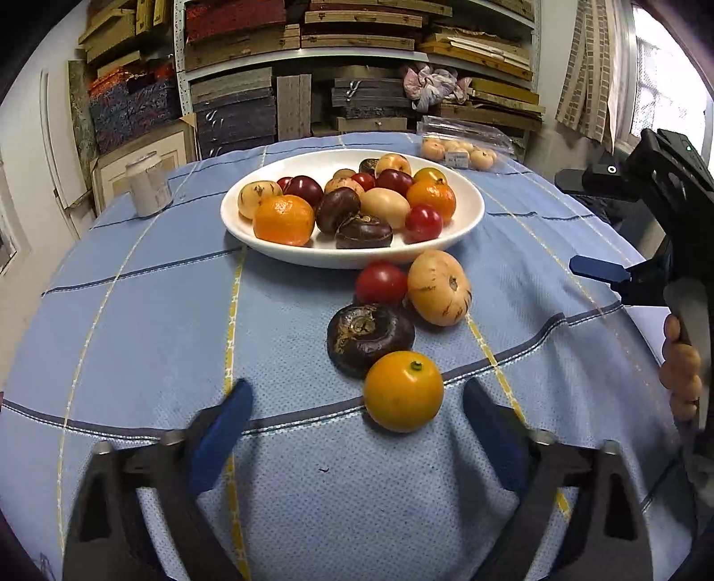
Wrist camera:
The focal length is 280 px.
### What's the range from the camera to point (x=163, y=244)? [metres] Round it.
The range from the camera to point (x=163, y=244) is 0.25 metres.

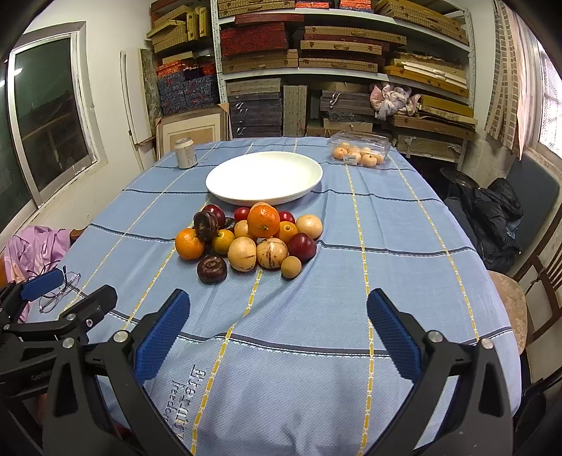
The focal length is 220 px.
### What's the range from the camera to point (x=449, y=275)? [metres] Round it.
The range from the camera to point (x=449, y=275) is 0.25 metres.

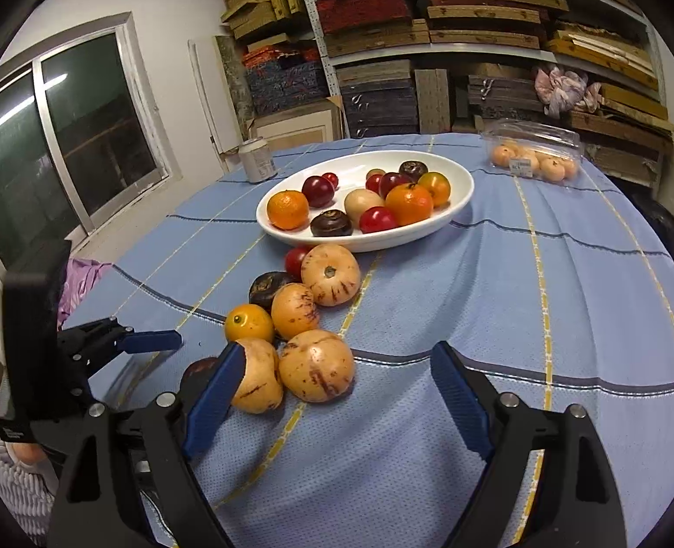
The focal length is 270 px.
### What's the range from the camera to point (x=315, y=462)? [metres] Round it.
The range from the camera to point (x=315, y=462) is 0.12 metres.

